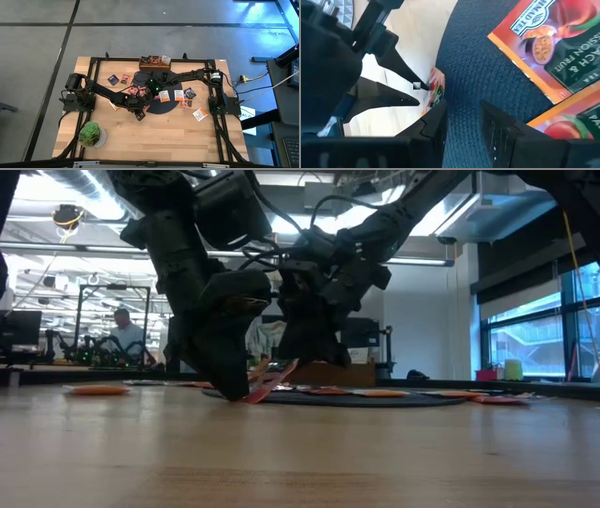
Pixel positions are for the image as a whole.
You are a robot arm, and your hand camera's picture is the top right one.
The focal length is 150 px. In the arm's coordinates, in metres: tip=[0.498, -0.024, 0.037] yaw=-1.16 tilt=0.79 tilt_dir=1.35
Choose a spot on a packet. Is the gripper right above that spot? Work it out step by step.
Packet: at (436, 88)
Spot straight below the gripper: (485, 106)
Error right in the picture ≈ -0.060 m
Error up in the picture ≈ 0.018 m
Picture right, in the arm's axes = (cos(yaw), sin(yaw)) = (cos(-1.16), sin(-1.16)) = (0.399, -0.917)
Picture up, in the arm's axes = (-sin(yaw), cos(yaw)) = (0.917, 0.399)
Move = error right × picture right + error up × picture up = -0.060 × (0.399, -0.917) + 0.018 × (0.917, 0.399) = (-0.007, 0.062) m
Target = tip + move = (0.498, -0.024) + (-0.007, 0.062) = (0.491, 0.038) m
Distance to move = √((-0.007)² + 0.062²) = 0.062 m
Lined up (within 0.02 m)? 0.062 ≥ 0.02, so no
